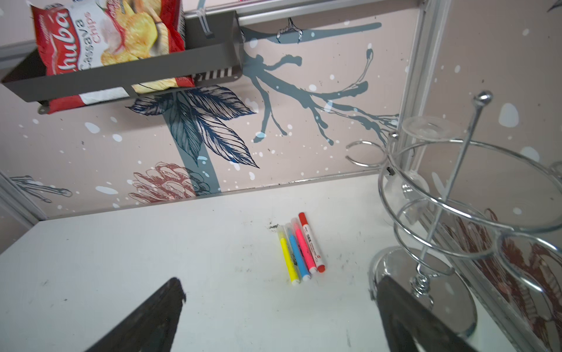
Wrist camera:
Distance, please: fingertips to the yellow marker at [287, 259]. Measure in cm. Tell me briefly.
Approximately 33.3 cm.
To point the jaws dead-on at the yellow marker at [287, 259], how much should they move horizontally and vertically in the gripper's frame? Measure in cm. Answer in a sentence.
Move the gripper 1.8 cm to the right and 24.3 cm down.
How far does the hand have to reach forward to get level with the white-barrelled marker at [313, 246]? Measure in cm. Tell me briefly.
24.3 cm ahead.
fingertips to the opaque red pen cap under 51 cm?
yep
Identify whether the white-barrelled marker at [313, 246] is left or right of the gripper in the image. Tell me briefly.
Right, no doubt.
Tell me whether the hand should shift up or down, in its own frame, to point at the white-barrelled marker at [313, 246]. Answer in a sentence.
Go down.
